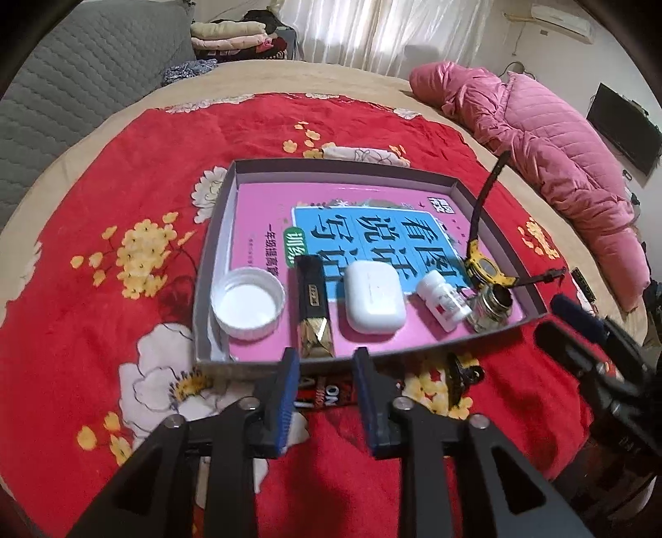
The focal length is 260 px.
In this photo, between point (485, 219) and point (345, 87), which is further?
point (345, 87)

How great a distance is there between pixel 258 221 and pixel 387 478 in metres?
0.24

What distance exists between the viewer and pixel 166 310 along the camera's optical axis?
6.54 inches

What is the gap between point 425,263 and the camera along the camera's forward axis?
23.2cm

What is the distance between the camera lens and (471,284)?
0.23 meters

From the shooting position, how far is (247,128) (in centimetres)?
34.9

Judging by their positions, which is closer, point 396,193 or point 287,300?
point 287,300

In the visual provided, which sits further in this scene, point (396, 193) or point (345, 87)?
point (345, 87)

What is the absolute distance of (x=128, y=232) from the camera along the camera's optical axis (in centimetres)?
18.8

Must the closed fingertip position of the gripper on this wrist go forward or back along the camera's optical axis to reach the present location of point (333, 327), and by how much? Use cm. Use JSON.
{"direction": "forward", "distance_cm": 4.9}

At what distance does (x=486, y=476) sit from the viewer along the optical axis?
4.2 cm

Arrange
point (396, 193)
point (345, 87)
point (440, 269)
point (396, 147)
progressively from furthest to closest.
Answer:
point (345, 87) → point (396, 147) → point (396, 193) → point (440, 269)

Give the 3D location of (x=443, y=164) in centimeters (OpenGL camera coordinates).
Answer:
(21.3, 23.1, -39.3)

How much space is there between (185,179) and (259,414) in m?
0.29

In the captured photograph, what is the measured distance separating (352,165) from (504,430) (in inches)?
12.41

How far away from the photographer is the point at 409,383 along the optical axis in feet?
0.56

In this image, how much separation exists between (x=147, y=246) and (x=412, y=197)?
308mm

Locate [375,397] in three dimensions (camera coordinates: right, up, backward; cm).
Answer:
(1.6, -3.7, -8.1)

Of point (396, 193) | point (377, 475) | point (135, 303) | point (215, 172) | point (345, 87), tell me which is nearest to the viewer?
point (377, 475)

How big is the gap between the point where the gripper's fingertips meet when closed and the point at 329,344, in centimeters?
2.2

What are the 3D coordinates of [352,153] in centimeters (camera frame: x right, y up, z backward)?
(3.4, 18.9, -31.7)

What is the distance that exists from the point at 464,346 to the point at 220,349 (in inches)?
6.97

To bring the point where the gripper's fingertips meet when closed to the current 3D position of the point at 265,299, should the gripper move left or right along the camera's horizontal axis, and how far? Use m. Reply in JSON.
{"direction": "left", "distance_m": 0.045}

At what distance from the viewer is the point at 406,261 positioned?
22.7cm

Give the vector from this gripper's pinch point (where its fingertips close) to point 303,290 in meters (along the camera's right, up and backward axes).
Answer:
(-0.016, 0.034, -0.038)

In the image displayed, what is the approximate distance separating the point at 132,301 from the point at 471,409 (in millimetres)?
293

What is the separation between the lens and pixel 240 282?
0.572ft
